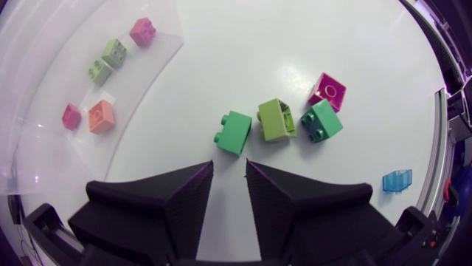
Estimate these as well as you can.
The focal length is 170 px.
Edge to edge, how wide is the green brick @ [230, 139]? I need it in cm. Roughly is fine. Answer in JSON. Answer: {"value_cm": 2}
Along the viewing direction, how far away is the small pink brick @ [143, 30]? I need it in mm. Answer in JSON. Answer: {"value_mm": 133}
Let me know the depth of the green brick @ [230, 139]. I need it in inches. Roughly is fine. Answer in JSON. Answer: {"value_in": 5}
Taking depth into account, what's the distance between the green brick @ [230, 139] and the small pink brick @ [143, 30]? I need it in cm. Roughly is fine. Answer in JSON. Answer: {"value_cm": 13}
